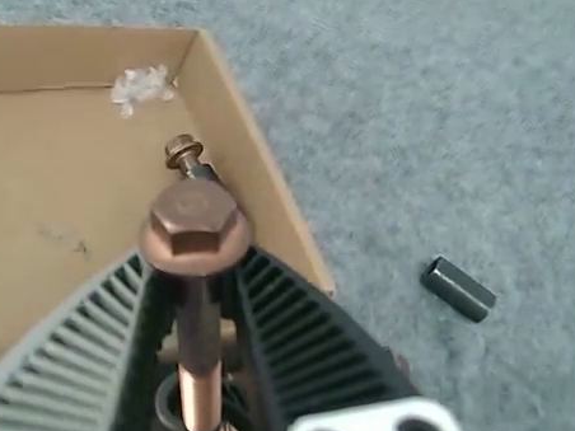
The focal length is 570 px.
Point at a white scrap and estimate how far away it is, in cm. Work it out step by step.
Location: (140, 84)
Edges: (112, 100), (166, 76)
Size in pixels = √((166 - 112)² + (100 - 76)²) = 59 px
Actual size ≈ 3.2 cm
Distance from the camera = focal length × actual size / size in pixels = 570 × 3.2 / 59 = 30.9 cm
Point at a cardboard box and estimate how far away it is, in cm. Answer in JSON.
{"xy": [15, 183], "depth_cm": 25.8}
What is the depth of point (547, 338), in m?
0.309
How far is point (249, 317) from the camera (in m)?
0.102
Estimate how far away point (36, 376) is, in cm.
8.8
